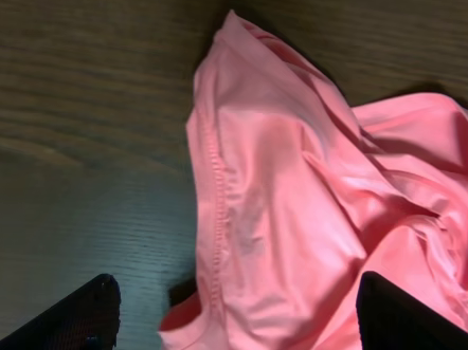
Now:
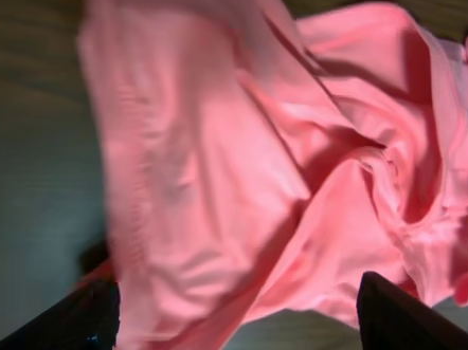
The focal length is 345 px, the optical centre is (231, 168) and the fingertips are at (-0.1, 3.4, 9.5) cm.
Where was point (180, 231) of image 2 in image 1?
[251, 277]
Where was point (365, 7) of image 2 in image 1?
[416, 97]
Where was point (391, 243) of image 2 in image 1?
[449, 308]
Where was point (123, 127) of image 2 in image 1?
[212, 190]
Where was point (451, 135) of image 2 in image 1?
out of view
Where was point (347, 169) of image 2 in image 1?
[402, 234]
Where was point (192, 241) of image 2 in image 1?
[261, 286]
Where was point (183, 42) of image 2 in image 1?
[262, 129]
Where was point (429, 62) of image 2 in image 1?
out of view
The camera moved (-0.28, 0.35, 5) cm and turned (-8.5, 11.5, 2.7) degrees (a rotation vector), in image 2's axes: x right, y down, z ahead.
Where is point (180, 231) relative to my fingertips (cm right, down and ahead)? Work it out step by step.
Same point in image 1: (251, 277)
Lens distortion: small
Without the rotation = (251, 277) rotated by (8.5, -11.5, -2.7) degrees = (186, 224)
Shift in y = 224 - 231 = -7 px, too small to triangulate
Depth by eye ≈ 21.8 cm
Right of the camera = (x - centre x) · depth / focal length = (180 - 231) · 21.8 / 345 = -3.2 cm
Down from the camera = (y - centre y) · depth / focal length = (231 - 168) · 21.8 / 345 = 4.0 cm
Offset = (right, down, depth) - fingertips = (-3.2, 4.0, 21.8) - (-0.1, 3.4, 9.5) = (-3.1, 0.6, 12.3) cm
Between the fingers? no
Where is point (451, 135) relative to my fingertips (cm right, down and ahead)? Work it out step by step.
Same point in image 1: out of view, so can't triangulate
Depth by eye ≈ 21.4 cm
Right of the camera ≈ 13.8 cm
Down from the camera ≈ -2.1 cm
Offset = (right, down, depth) - fingertips = (13.8, -2.1, 21.4) - (-0.1, 3.4, 9.5) = (13.9, -5.5, 11.9) cm
Between the fingers? no
